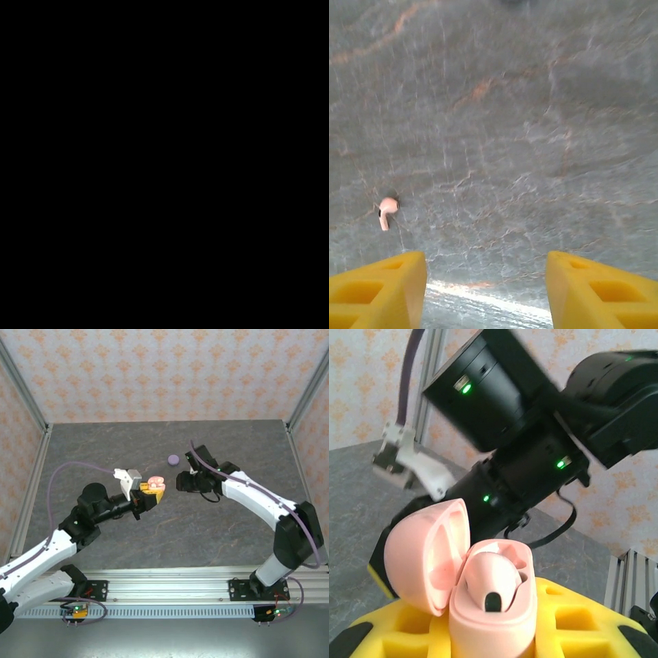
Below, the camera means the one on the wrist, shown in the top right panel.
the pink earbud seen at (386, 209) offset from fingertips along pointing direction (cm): 13.5
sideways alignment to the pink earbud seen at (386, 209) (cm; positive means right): -9.2
